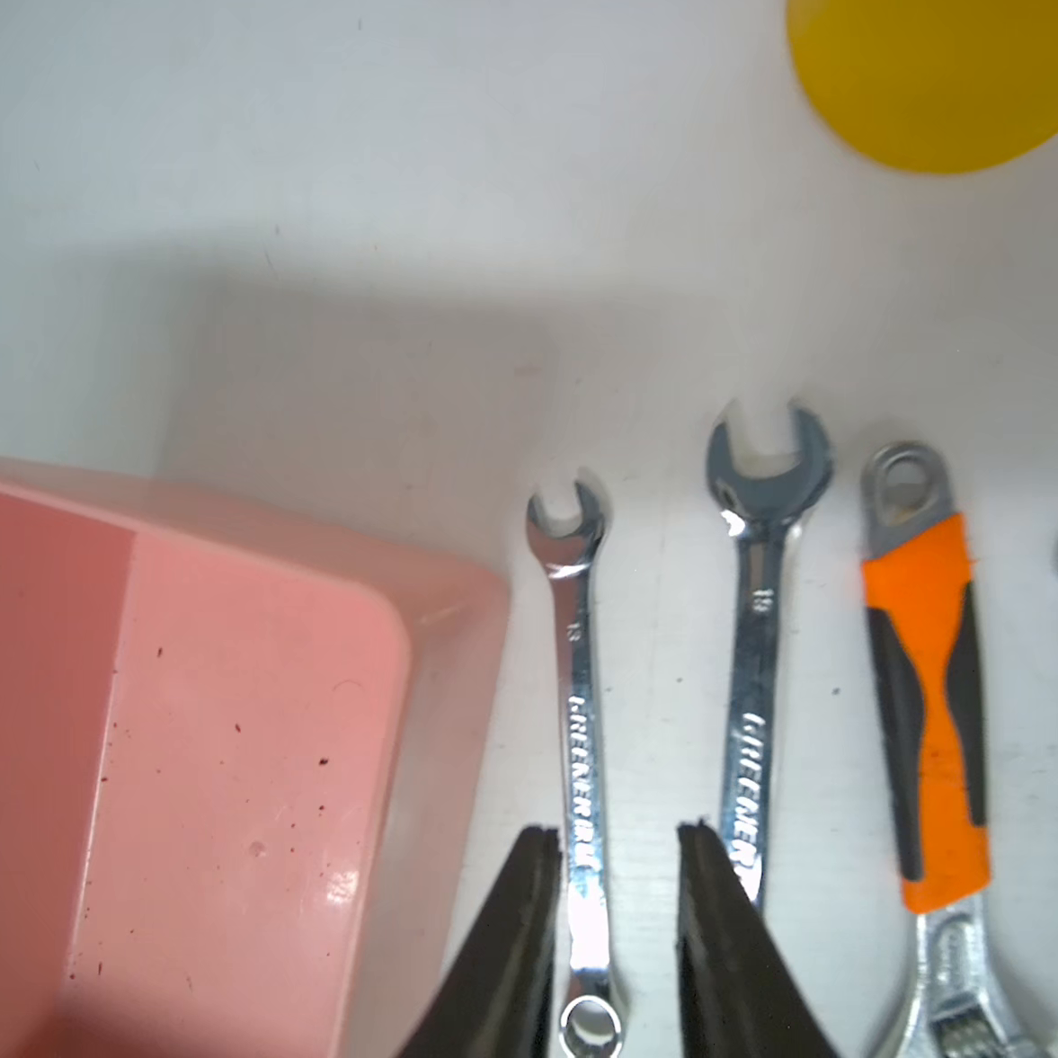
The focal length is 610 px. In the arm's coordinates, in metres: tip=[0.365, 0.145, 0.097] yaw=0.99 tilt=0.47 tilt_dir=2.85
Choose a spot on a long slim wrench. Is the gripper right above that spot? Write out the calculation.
Long slim wrench: at (591, 1018)
Going straight down, the gripper lands at: (646, 685)
Error right in the image ≈ -0.017 m
Error up in the image ≈ -0.100 m
Image right, in the arm's axes = (cos(yaw), sin(yaw)) = (cos(0.99), sin(0.99)) = (0.549, 0.836)
Image up, in the arm's axes = (-sin(yaw), cos(yaw)) = (-0.836, 0.549)
Move = error right × image right + error up × image up = -0.017 × (0.549, 0.836) + (-0.100) × (-0.836, 0.549) = (0.074, -0.069) m
New position = tip + move = (0.365, 0.145) + (0.074, -0.069) = (0.439, 0.076) m
Length of the move = √(0.074² + (-0.069)²) = 0.101 m
Lined up (within 0.02 m)? 0.101 ≥ 0.02, so no
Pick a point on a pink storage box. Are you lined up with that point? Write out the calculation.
Pink storage box: at (100, 700)
Going straight down, the gripper lands at: (646, 685)
Error right in the image ≈ -0.189 m
Error up in the image ≈ -0.011 m
Image right, in the arm's axes = (cos(yaw), sin(yaw)) = (cos(0.99), sin(0.99)) = (0.549, 0.836)
Image up, in the arm's axes = (-sin(yaw), cos(yaw)) = (-0.836, 0.549)
Move = error right × image right + error up × image up = -0.189 × (0.549, 0.836) + (-0.011) × (-0.836, 0.549) = (-0.095, -0.164) m
New position = tip + move = (0.365, 0.145) + (-0.095, -0.164) = (0.270, -0.019) m
Length of the move = √((-0.095)² + (-0.164)²) = 0.190 m
Lined up (within 0.02 m)? 0.190 ≥ 0.02, so no
